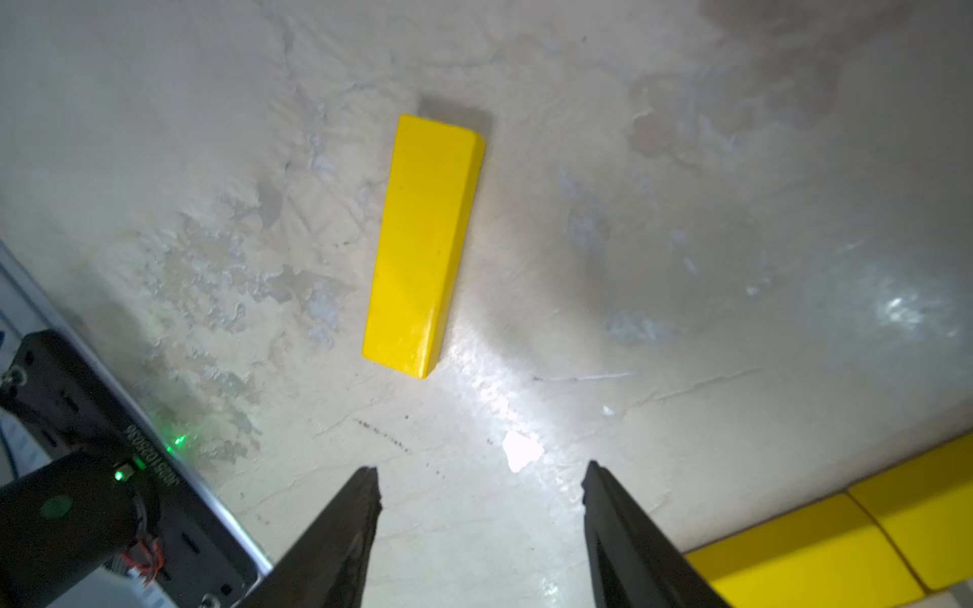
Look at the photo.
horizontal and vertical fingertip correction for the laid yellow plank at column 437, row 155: 0.016 m left, 0.077 m up
